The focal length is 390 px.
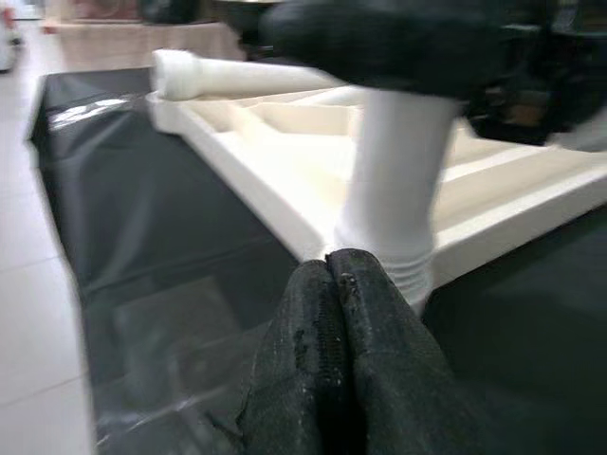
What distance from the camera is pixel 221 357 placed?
19.8cm

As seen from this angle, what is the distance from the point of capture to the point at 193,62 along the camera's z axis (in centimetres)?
40.4

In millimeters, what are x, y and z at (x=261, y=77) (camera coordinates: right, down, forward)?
(-50, -177, 431)

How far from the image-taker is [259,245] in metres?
0.268

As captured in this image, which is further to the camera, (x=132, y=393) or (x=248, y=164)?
(x=248, y=164)

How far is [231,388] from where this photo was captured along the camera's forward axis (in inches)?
7.32

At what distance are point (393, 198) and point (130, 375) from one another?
0.496ft

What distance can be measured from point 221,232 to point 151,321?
0.085 m

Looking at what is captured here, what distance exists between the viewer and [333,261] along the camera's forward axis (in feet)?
0.292

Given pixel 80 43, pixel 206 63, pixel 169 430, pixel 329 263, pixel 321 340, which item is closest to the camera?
pixel 321 340

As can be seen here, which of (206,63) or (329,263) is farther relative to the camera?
(206,63)

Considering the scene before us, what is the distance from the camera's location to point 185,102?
384 millimetres

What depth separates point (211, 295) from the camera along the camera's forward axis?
0.757ft

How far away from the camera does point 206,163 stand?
14.12 inches

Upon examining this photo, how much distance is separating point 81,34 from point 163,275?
3.488 ft

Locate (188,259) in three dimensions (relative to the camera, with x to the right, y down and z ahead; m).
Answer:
(-0.078, 0.018, 0.254)

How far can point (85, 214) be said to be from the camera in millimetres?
282

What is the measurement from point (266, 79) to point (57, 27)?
34.41 inches

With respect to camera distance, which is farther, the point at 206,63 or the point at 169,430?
the point at 206,63

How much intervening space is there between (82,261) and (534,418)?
0.275m

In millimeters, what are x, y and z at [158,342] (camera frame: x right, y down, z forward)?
(-78, 59, 202)

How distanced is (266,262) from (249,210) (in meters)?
0.060

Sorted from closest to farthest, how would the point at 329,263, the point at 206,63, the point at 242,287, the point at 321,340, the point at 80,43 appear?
the point at 321,340
the point at 329,263
the point at 242,287
the point at 206,63
the point at 80,43
